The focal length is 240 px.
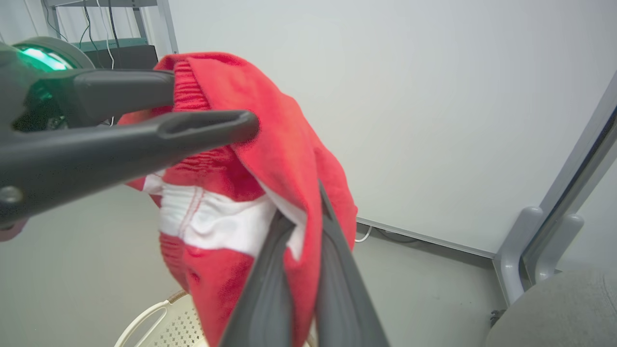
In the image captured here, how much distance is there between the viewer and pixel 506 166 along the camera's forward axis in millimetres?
486

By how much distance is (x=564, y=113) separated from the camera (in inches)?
15.91

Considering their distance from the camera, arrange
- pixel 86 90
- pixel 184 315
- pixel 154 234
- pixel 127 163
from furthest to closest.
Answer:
pixel 154 234 → pixel 184 315 → pixel 86 90 → pixel 127 163

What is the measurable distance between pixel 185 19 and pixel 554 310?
3.033 feet

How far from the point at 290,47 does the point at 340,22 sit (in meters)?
0.13

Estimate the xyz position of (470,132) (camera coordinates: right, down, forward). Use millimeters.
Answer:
(344, -82, 483)

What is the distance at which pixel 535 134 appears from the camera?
0.44m

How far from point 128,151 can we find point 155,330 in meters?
0.48

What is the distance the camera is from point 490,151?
1.591 feet

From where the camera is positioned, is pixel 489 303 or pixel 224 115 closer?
pixel 224 115

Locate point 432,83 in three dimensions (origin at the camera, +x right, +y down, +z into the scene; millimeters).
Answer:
(255, -179, 470)

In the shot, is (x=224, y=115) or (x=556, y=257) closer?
(x=224, y=115)

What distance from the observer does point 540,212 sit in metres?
0.50

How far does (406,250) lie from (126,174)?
76.6cm

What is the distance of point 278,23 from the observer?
0.53 meters

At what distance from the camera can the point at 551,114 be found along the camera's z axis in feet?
1.36

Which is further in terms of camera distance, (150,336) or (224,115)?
(150,336)

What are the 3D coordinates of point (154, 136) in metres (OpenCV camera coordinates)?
(-0.041, -0.010, 0.063)

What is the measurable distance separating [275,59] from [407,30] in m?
0.30

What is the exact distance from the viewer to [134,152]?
6.0 centimetres

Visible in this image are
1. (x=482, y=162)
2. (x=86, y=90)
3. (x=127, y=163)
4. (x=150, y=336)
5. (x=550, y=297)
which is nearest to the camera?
(x=127, y=163)

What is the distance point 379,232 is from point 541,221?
0.40 metres

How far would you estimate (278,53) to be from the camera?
56.5cm
